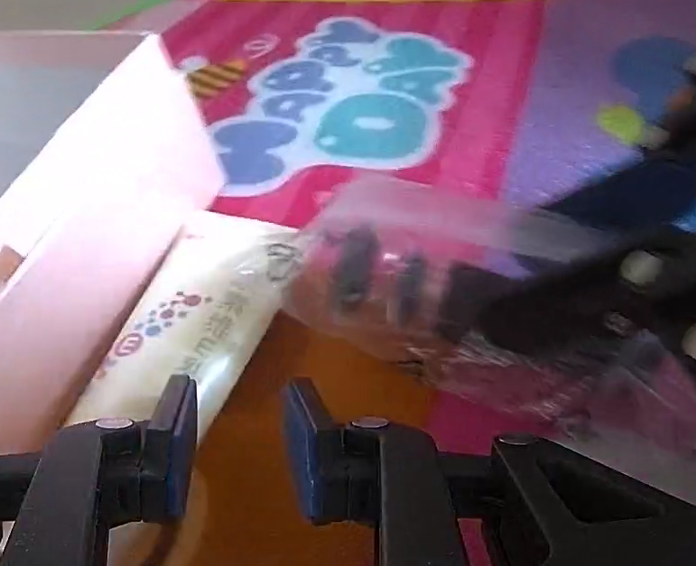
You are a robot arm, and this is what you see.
I'd like the distance from the camera to the point at (603, 310). Answer in centimetres. Digits only. 12.9
What distance is the point at (357, 360) from the camera at (centimetres)? Digits only. 19.0
The point at (284, 357) is how far from the camera (centimetres)? Digits only. 19.4
Looking at this photo, what's the depth of the point at (681, 230) (centimetres)? Digits only. 11.1
For this image, determine the depth of the point at (419, 492). Answer in centimetres. Digits only. 8.7
